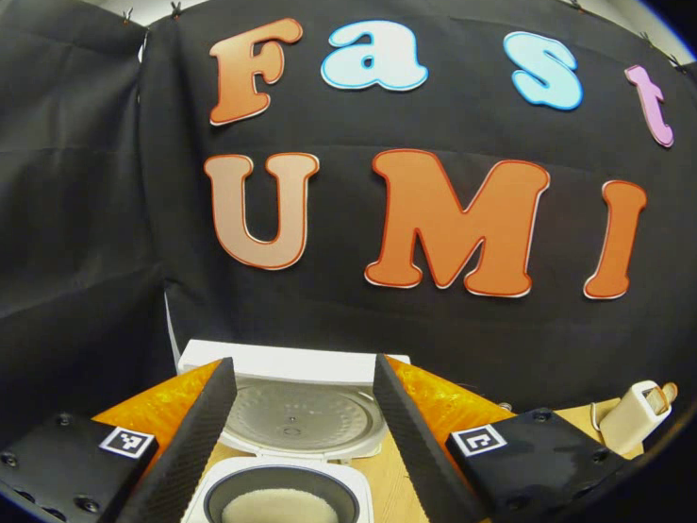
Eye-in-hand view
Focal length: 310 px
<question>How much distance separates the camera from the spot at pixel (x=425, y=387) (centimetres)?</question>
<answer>11.9 cm from the camera.</answer>
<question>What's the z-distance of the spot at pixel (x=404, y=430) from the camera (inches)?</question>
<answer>The camera is 4.0 in from the spot at pixel (x=404, y=430).</answer>
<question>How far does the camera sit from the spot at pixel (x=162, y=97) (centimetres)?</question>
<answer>Roughly 70.4 cm.</answer>
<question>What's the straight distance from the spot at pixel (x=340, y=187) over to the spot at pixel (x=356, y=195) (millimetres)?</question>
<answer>Roughly 41 mm in a straight line.</answer>
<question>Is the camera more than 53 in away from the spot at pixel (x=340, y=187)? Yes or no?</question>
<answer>no</answer>
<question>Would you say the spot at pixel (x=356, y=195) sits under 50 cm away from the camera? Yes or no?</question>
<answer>no</answer>
